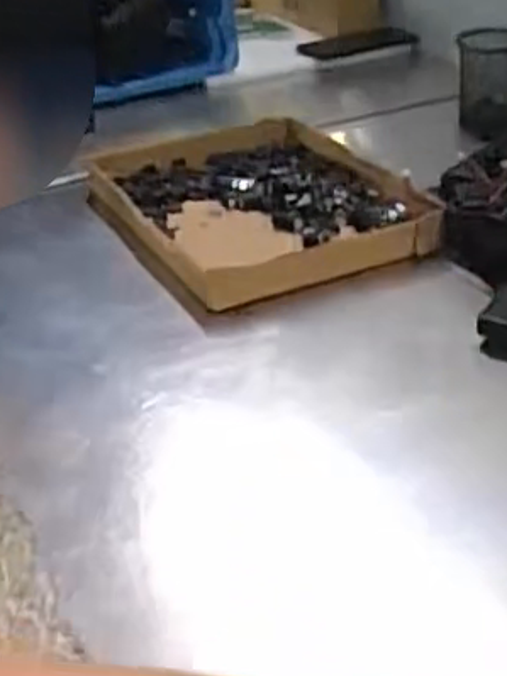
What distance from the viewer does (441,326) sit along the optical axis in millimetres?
735

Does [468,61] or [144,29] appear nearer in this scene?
[468,61]

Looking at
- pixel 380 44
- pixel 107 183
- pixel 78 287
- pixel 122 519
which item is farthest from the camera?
pixel 380 44

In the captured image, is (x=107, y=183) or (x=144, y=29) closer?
(x=107, y=183)

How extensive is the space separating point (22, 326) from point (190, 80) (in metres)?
0.602

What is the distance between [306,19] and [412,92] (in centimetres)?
39.4

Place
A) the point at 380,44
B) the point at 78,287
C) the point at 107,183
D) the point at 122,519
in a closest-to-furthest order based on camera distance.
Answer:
the point at 122,519
the point at 78,287
the point at 107,183
the point at 380,44

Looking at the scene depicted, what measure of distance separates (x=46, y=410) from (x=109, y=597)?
206 mm

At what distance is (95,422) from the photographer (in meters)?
0.665

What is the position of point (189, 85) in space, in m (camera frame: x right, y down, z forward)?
(-0.085, -0.339, 1.320)

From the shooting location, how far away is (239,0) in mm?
1671

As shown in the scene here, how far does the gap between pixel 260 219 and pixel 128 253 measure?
0.433ft

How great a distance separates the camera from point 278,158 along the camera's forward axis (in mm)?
1022

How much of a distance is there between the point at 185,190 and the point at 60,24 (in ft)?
1.659

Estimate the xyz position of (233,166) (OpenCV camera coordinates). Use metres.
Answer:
(-0.020, -0.180, 1.030)

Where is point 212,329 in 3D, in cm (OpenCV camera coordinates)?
(-3.0, -0.7, 76.1)

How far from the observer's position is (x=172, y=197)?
0.999 metres

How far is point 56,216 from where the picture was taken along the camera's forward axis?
98.3 cm

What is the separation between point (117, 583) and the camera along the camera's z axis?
0.539 meters

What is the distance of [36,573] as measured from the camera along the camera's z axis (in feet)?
1.810

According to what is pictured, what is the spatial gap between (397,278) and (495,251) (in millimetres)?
86

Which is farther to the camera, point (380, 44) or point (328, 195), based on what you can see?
point (380, 44)

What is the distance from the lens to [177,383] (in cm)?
70.3
